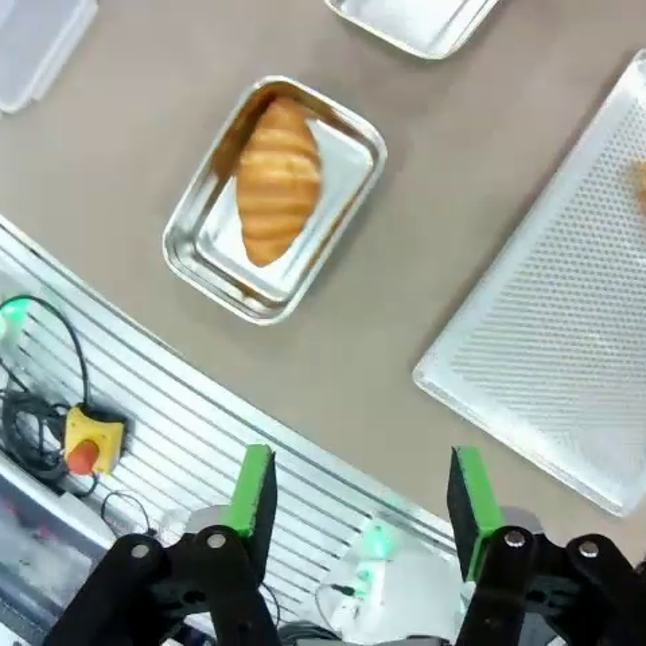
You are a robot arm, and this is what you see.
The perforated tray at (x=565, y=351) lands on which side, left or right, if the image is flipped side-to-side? left
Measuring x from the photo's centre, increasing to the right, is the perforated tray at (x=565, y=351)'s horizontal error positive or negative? positive
